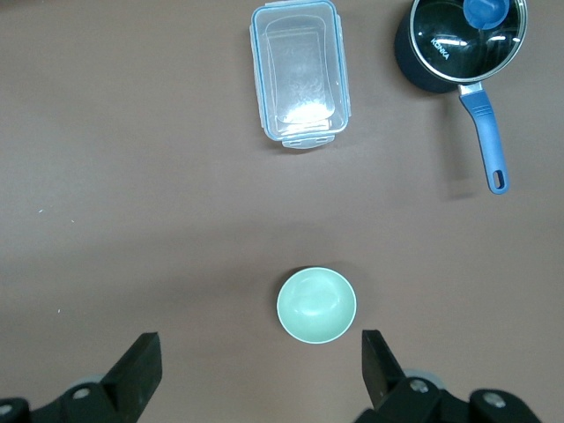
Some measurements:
1. What's the green bowl's width? No need to be exact.
137 millimeters
2. Of the blue handle and the green bowl, which one is farther from the camera?
the green bowl
3. what's the real distance the green bowl seen at (316, 305) to the blue handle seen at (483, 125)
No need to be exact.
398 millimeters
